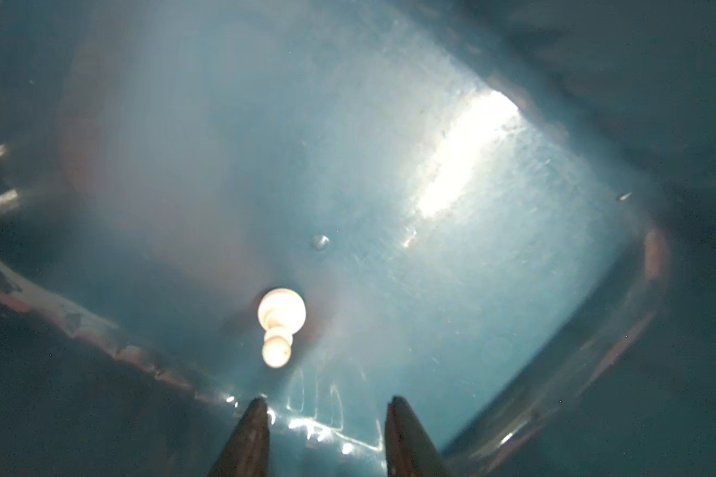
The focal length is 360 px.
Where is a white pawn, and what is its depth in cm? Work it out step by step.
Pixel: (283, 308)
Opposite edges: (281, 288), (281, 366)
Size in the image = 366 - 288 = 78 px
Real size: about 2.4 cm
Distance = focal length * real size / size in the image = 360 * 2.4 / 78 = 11.1 cm
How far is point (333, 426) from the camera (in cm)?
14.6
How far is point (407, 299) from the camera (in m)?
0.127
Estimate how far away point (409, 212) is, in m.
0.115
